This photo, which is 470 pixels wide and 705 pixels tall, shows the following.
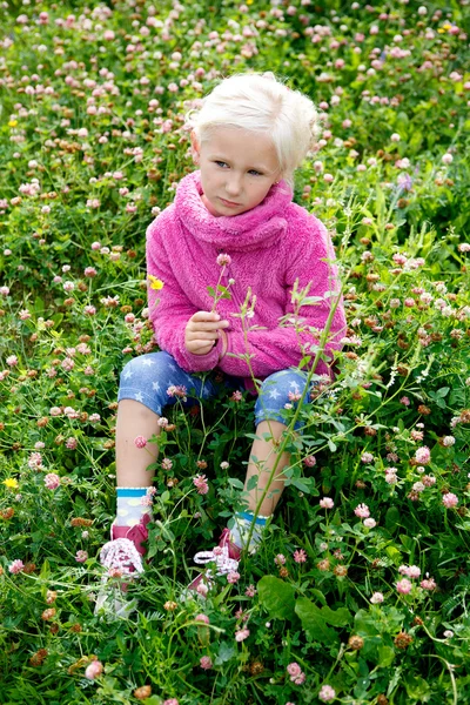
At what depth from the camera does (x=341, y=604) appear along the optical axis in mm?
2352

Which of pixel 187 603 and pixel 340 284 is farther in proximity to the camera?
pixel 340 284

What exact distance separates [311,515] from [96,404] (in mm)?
855

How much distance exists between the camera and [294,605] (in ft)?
7.55

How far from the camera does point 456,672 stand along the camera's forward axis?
2168 mm

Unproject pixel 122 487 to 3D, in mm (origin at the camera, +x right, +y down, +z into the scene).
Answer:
(-324, 388, 2582)

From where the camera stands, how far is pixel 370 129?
438 cm

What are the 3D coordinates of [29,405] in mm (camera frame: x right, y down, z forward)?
(-676, 176, 2949)

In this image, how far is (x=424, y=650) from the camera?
226 centimetres

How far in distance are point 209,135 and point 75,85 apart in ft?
6.88

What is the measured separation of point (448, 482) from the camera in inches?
101

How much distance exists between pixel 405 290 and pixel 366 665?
4.66 ft

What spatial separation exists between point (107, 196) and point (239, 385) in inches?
55.1

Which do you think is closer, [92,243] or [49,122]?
[92,243]

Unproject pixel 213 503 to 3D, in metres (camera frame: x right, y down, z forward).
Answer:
(-0.06, 0.45, 2.64)

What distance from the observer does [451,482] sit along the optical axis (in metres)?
2.56

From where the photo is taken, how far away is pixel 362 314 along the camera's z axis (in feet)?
9.83

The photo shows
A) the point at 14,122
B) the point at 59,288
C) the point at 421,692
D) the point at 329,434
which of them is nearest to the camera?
the point at 421,692

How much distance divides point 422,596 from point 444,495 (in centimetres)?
36

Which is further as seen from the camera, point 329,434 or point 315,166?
point 315,166

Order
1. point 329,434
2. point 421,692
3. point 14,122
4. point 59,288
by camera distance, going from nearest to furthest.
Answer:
1. point 421,692
2. point 329,434
3. point 59,288
4. point 14,122

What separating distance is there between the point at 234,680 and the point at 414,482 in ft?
2.57

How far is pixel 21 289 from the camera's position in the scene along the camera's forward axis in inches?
145
